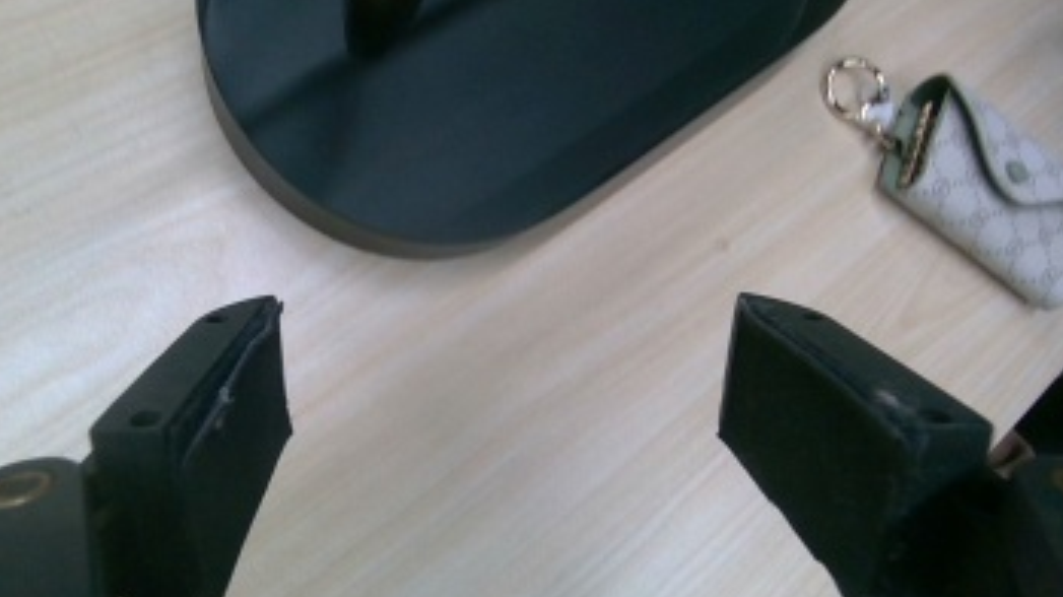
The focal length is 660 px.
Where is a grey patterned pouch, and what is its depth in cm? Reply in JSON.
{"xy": [973, 178], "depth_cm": 28.9}
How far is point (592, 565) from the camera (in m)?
0.237
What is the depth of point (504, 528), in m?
0.230
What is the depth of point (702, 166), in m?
0.275
